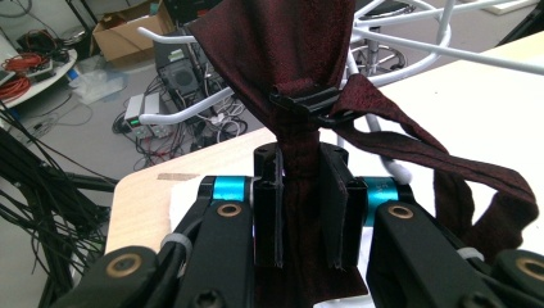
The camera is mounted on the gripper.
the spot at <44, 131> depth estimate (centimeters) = 182.8
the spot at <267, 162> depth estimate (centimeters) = 9.1
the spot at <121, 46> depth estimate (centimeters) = 210.4
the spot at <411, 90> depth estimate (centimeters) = 41.1
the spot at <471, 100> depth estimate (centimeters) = 37.2
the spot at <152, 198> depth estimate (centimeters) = 39.1
